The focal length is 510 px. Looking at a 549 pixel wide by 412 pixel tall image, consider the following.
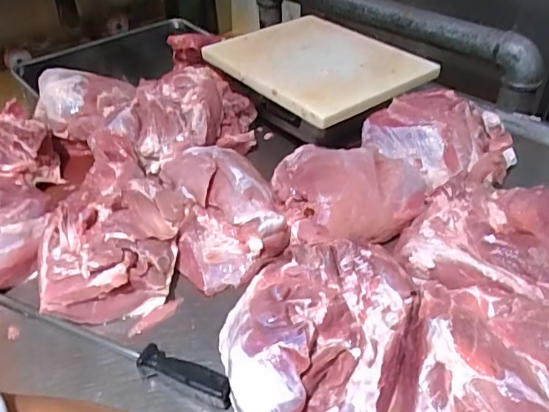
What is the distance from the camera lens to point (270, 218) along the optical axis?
74.2 cm

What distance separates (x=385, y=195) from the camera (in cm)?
74.7

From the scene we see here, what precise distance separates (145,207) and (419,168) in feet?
1.427

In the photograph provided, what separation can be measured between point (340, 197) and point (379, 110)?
0.239 m

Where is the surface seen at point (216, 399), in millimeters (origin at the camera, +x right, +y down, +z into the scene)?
(-65, 218, 572)

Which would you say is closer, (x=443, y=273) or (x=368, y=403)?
(x=368, y=403)

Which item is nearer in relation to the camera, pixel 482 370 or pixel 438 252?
pixel 482 370

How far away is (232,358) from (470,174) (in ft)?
1.593

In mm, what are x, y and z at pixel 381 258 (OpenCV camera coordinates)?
(141, 69, 669)

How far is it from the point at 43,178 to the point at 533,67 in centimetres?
145.4

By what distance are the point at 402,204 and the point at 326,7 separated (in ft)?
5.280

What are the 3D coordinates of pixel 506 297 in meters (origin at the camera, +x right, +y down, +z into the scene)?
(0.285, 0.113, 0.628)

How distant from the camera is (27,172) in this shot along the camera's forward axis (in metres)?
0.867

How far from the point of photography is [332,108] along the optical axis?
83.5 cm

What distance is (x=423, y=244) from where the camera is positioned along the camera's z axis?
70.1 centimetres

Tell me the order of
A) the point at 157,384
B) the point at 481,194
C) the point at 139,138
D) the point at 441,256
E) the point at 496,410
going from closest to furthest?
the point at 496,410, the point at 157,384, the point at 441,256, the point at 481,194, the point at 139,138

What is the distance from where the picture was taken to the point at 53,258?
2.232 ft

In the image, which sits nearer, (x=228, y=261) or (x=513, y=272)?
(x=513, y=272)

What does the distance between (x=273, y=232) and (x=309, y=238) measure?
54mm

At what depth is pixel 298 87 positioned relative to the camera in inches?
35.80

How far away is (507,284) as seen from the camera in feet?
2.090

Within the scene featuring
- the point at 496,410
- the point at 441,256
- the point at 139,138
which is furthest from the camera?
the point at 139,138

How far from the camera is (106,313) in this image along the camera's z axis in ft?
2.218
